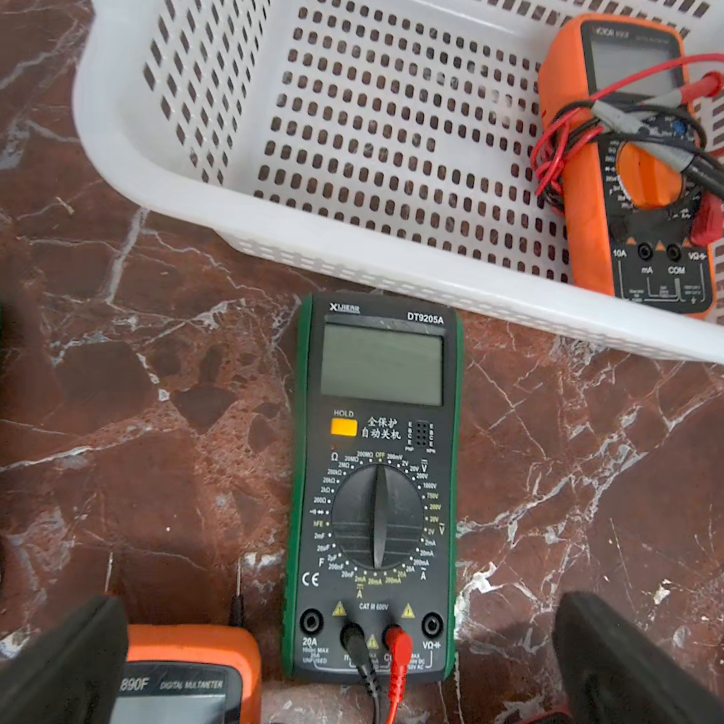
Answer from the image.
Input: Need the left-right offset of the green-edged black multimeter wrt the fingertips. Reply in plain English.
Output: My estimate is 1.8 centimetres to the right.
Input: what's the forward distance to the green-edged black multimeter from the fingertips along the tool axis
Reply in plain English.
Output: 10.0 centimetres from the fingertips.
